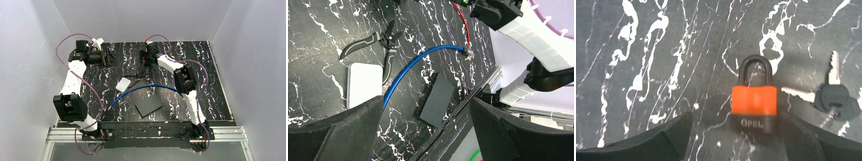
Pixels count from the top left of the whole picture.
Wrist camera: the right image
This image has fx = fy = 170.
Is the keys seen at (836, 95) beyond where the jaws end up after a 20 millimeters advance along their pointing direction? No
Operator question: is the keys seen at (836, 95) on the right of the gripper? Yes
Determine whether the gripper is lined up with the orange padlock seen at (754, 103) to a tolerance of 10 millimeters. No
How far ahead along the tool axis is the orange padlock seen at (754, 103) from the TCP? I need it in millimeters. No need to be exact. Roughly 6 millimeters
